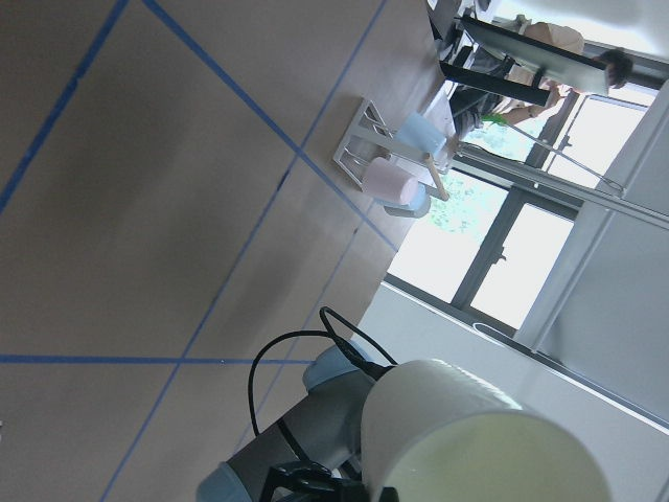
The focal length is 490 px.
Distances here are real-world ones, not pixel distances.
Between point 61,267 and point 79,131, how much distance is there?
0.150m

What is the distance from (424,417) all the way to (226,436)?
98.6 centimetres

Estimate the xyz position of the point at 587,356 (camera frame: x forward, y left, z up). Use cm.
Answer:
(246.6, -128.5, -52.0)

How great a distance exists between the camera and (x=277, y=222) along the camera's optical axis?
2.800 ft

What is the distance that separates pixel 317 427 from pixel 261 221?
40.9 centimetres

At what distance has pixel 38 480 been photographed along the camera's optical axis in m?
0.631

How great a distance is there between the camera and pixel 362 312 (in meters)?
1.496

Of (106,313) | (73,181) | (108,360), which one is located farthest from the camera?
(108,360)

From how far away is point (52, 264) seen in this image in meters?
0.510

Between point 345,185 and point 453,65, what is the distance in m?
0.538

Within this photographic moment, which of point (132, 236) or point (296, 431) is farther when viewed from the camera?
point (132, 236)

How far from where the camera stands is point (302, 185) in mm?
869

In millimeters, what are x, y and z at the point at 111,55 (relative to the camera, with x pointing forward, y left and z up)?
(466, 215, 190)

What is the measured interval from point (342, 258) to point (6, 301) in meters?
0.777

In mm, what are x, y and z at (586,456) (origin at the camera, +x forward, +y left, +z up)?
(188, -98, -79)

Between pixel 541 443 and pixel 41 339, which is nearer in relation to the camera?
pixel 541 443

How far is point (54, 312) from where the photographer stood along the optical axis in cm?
53.8

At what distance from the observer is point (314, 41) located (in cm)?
71.8

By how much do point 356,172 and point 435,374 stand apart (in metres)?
0.851

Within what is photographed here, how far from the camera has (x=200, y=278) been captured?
2.412 ft

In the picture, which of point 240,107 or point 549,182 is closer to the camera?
point 240,107

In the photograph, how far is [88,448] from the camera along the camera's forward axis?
2.259 feet

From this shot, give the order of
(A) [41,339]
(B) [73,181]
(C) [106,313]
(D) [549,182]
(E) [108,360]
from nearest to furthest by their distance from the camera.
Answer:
(B) [73,181], (A) [41,339], (C) [106,313], (E) [108,360], (D) [549,182]
